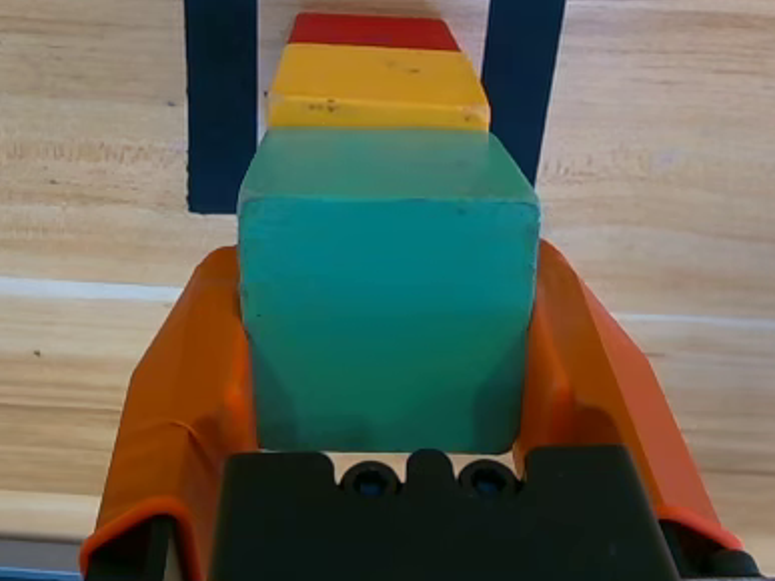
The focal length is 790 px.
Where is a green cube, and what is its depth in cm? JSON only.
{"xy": [387, 309], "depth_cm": 11.4}
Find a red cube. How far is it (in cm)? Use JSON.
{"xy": [373, 33], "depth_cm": 18.9}
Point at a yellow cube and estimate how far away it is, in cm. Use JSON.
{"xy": [379, 85], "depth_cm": 14.9}
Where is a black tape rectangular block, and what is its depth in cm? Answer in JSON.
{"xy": [219, 39], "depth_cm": 21.7}
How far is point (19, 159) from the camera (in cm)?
23.5
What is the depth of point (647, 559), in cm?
7.1
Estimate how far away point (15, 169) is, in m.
0.236
